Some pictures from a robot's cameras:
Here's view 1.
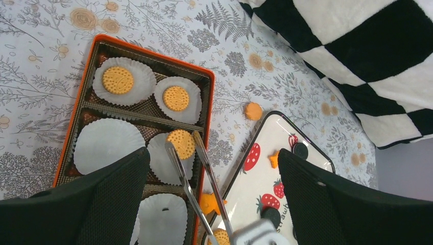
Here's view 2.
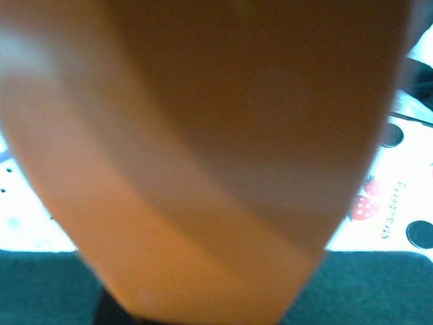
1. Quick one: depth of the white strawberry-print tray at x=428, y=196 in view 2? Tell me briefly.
That's 51.7 cm.
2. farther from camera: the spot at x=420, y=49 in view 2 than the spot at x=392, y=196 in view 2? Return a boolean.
False
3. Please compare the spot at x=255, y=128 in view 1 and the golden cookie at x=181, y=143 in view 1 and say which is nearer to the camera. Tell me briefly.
The golden cookie at x=181, y=143 in view 1, it seems.
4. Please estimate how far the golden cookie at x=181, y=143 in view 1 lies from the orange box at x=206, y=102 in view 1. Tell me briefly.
It comes to 10.6 cm.
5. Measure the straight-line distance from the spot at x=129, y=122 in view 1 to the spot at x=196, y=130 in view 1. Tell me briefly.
Somewhere around 11.1 cm.
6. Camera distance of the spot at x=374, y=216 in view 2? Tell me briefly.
Somewhere near 51.0 cm.
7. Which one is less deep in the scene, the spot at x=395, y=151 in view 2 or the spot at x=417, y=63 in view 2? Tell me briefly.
That's the spot at x=417, y=63 in view 2.
